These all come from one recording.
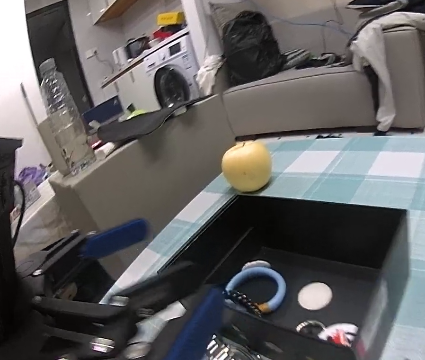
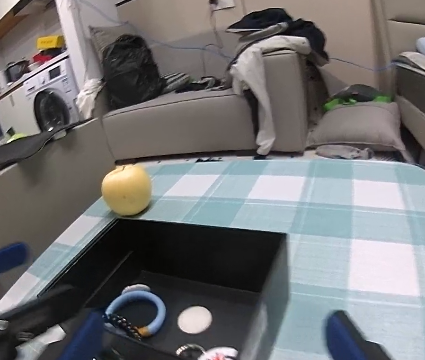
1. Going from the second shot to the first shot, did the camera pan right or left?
left
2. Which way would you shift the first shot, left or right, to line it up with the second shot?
left
